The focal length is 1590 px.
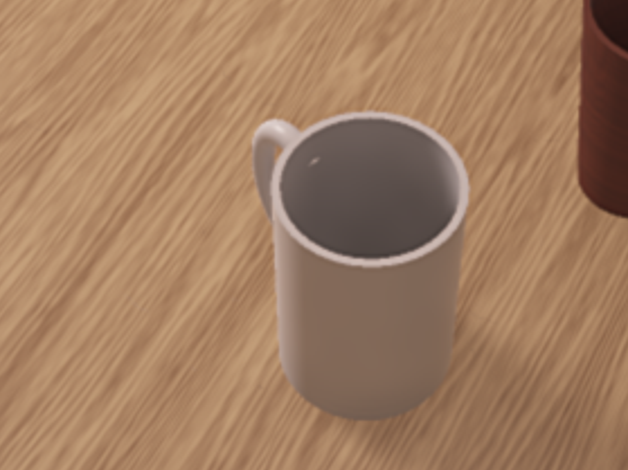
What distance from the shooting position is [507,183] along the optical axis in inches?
28.54

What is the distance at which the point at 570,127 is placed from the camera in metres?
0.745

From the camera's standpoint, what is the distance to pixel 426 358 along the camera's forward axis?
0.629 metres

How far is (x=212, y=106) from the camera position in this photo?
2.475 feet

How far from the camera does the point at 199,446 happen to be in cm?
64.5

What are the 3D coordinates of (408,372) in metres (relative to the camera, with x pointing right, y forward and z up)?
(0.037, 0.629, -0.054)

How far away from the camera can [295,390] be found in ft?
2.165

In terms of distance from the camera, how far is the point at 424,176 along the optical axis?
623 millimetres

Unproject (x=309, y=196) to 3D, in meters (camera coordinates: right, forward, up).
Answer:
(-0.002, 0.632, 0.015)

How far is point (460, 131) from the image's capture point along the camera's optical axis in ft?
2.440

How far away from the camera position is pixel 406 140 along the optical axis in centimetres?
61.3
